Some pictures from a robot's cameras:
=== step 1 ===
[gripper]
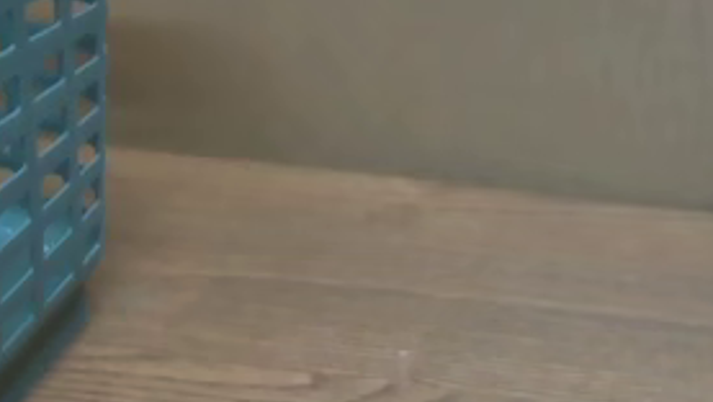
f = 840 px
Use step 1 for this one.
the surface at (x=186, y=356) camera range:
41.0 centimetres
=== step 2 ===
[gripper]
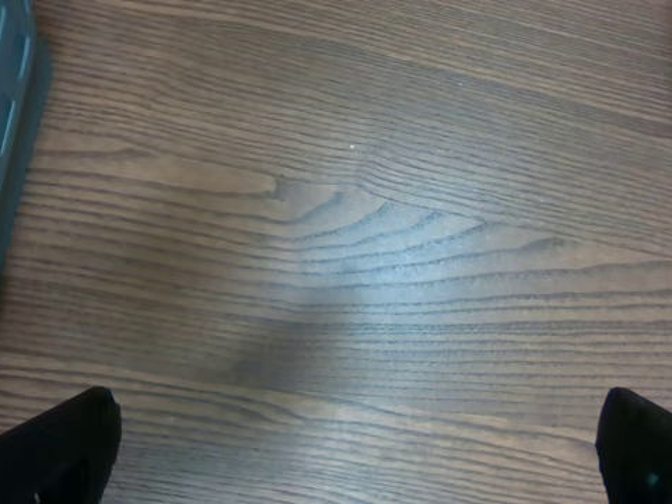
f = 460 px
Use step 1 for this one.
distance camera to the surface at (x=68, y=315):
43.0 centimetres
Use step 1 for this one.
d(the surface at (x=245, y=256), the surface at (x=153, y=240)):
5.9 centimetres
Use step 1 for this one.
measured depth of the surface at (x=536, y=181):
61.5 centimetres
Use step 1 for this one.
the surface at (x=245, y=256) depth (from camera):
50.7 centimetres
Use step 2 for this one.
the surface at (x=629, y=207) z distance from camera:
29.4 centimetres
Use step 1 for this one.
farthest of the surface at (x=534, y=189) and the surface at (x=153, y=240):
the surface at (x=534, y=189)
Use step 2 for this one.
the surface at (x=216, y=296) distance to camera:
26.2 centimetres
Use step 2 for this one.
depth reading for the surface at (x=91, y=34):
26.1 centimetres
